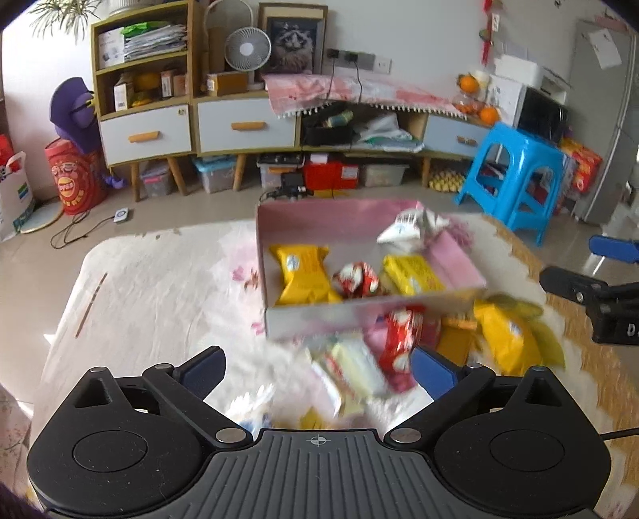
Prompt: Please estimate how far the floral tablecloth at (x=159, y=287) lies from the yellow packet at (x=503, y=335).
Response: It comes to 39.8 centimeters.

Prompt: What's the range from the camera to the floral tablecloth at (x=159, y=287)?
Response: The depth is 32.7 centimeters.

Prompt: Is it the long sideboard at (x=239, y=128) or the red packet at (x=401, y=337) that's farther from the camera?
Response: I think the long sideboard.

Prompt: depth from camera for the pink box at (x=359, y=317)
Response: The depth is 28.4 centimeters.

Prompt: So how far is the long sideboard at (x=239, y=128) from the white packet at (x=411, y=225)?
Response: approx 85.2 centimeters

